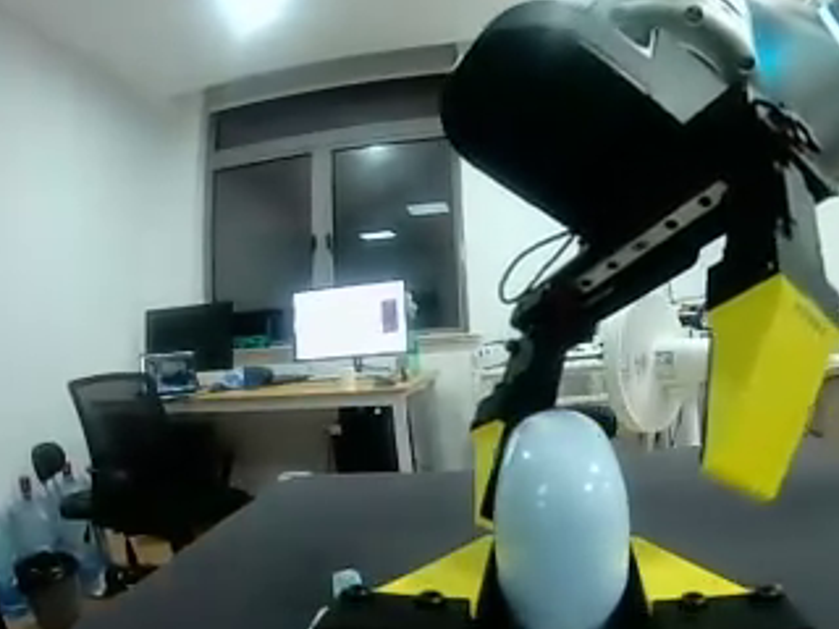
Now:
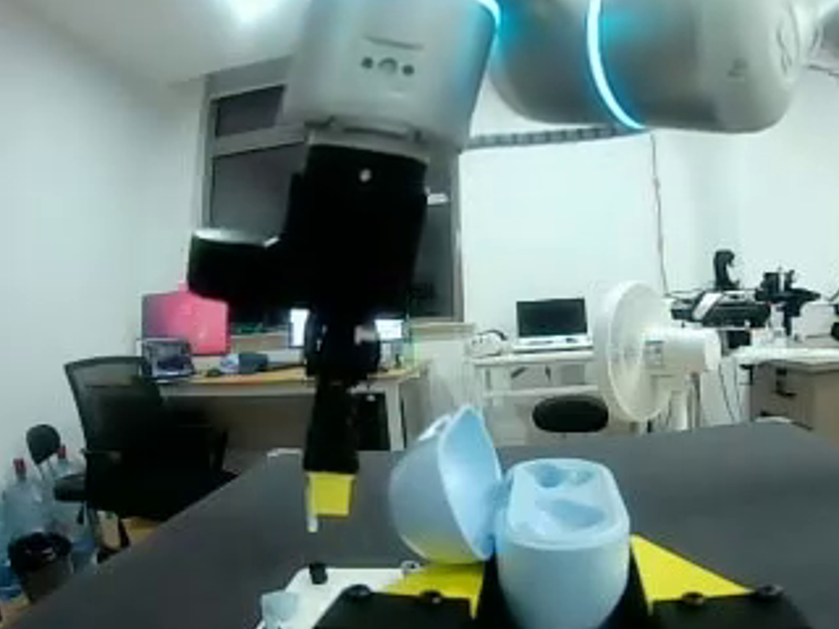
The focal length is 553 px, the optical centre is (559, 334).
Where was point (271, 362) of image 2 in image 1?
[276, 376]
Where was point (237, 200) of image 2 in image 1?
[239, 213]
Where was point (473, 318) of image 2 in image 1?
[478, 329]
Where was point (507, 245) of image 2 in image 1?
[510, 253]
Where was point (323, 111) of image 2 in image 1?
moved
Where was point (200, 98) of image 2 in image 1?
[200, 111]
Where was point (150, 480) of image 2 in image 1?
[158, 497]
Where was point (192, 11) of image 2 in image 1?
[190, 24]
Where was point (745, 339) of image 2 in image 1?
hidden
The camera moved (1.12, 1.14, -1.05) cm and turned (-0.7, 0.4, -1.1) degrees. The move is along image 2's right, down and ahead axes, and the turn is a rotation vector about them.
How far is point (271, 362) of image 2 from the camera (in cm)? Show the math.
In image 1: (276, 376)
Lens distortion: too large to triangulate
Depth: about 231.6 cm
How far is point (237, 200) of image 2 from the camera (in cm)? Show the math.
In image 1: (239, 213)
Lens distortion: too large to triangulate
Depth: about 278.5 cm
